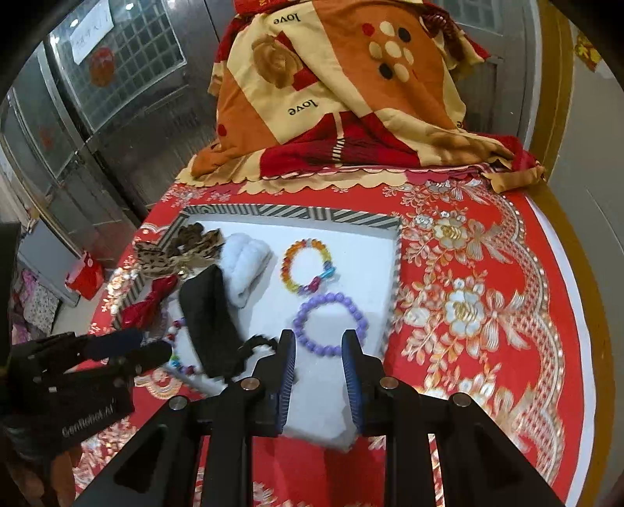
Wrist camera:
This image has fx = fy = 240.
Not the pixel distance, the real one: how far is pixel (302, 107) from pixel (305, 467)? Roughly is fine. roughly 539 millimetres
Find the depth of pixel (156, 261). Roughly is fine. roughly 278 millimetres
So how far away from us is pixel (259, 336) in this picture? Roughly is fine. roughly 200 millimetres
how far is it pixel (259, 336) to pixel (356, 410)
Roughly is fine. roughly 140 millimetres
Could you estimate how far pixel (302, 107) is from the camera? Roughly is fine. roughly 380 millimetres
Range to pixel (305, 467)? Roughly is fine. roughly 158 millimetres
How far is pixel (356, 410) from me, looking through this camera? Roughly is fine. roughly 74 millimetres
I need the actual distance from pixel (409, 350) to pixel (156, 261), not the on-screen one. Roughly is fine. roughly 326 millimetres
